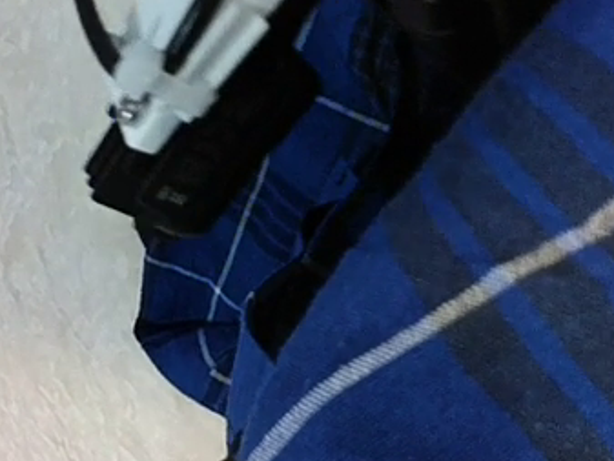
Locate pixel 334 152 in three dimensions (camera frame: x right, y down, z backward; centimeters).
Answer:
(1.1, -3.3, -25.7)

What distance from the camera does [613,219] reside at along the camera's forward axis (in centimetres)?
8.1

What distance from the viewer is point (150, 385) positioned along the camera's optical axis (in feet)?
1.294

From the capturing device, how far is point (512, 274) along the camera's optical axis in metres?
0.085

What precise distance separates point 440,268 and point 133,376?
35.2 centimetres

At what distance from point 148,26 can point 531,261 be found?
0.257ft

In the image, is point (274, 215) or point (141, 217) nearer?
point (141, 217)

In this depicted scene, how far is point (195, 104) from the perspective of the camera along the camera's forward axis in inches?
4.33

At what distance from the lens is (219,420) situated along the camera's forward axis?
36.8cm

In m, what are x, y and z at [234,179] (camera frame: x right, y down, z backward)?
(-0.015, -0.011, -0.130)

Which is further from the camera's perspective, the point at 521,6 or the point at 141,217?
the point at 141,217

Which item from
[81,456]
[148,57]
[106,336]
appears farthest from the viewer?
[81,456]

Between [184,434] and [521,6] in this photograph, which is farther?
[184,434]

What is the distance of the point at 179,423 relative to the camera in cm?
38.8

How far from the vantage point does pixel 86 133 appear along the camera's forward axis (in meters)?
0.373

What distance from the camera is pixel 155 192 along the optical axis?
0.124m

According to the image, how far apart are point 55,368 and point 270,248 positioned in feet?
0.876

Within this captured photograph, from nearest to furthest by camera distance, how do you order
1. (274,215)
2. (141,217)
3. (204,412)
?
(141,217) → (274,215) → (204,412)

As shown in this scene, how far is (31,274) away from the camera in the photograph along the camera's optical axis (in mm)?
435

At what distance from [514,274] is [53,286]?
0.400 meters

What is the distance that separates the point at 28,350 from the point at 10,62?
227mm

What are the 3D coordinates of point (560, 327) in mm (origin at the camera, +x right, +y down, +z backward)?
(36, 14, -83)

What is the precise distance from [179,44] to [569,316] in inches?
3.08
